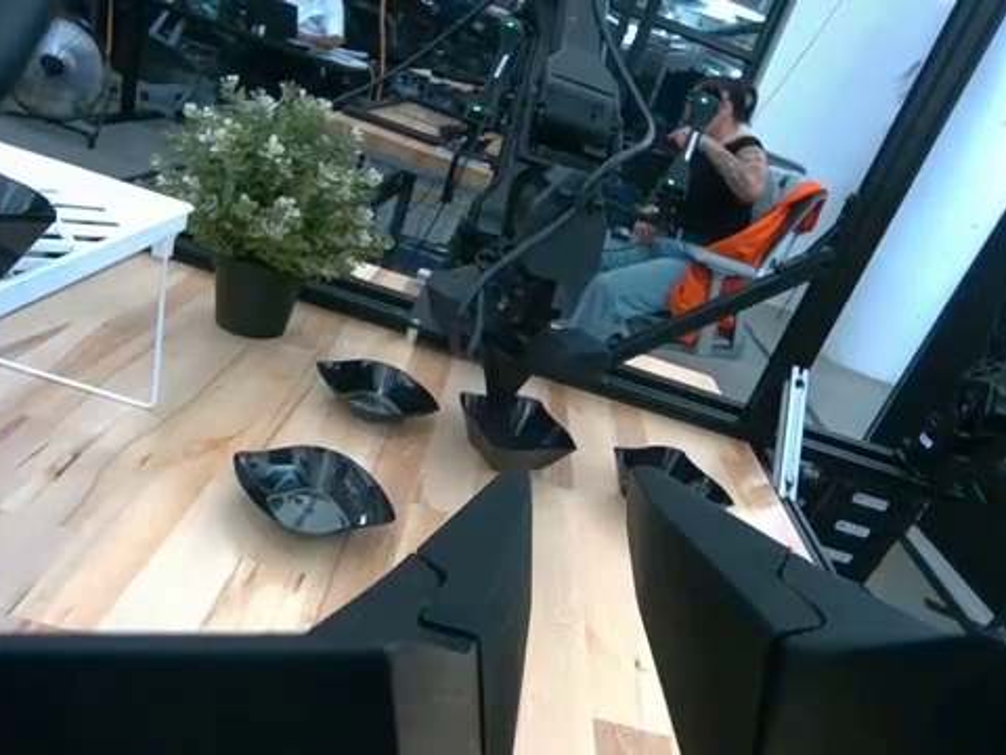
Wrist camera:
As the camera sees it, getting the rounder dark plate @ column 520, row 439 to the glossy black angular mini plate @ column 304, row 483 takes a move of 14.2 cm left, 1.8 cm down and 13.8 cm back.
In this shot, the vertical image direction of the white lattice rack @ column 120, row 221 with respect to the glossy black angular mini plate @ column 304, row 483 is up.
The horizontal direction the white lattice rack @ column 120, row 221 must move in the image to reach the glossy black angular mini plate @ column 304, row 483 is right.
toward the white lattice rack @ column 120, row 221, the camera-relative depth direction for the rounder dark plate @ column 520, row 439: closer
